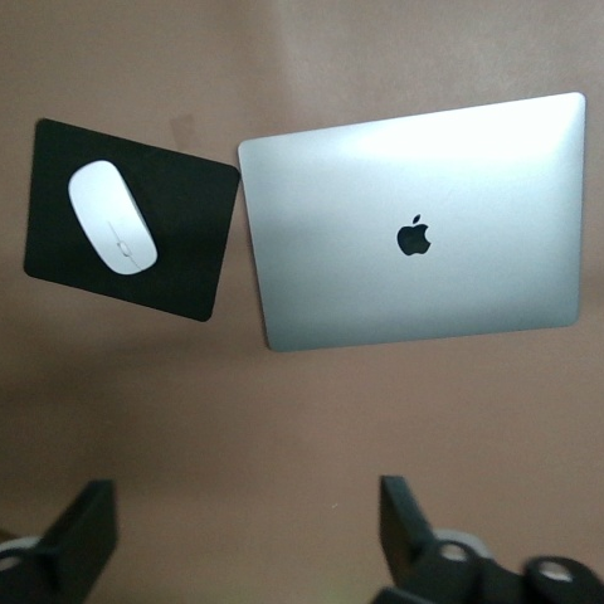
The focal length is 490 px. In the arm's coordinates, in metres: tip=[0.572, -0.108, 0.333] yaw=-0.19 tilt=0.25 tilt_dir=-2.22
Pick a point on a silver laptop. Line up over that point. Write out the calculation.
Silver laptop: at (418, 227)
Where the gripper would land: (307, 267)
Offset right in the image ≈ 0.102 m
Offset up in the image ≈ 0.039 m
Image right, in the arm's axes = (cos(yaw), sin(yaw)) = (cos(-0.19), sin(-0.19)) = (0.982, -0.189)
Image up, in the arm's axes = (-sin(yaw), cos(yaw)) = (0.189, 0.982)
Move = offset right * image right + offset up * image up = 0.102 * (0.982, -0.189) + 0.039 * (0.189, 0.982) = (0.108, 0.019) m
New position = tip + move = (0.572, -0.108) + (0.108, 0.019) = (0.680, -0.089) m
Distance to move = sqrt(0.108^2 + 0.019^2) = 0.110 m
Lined up to begin with (within 0.02 m)? 0.110 >= 0.02, so no
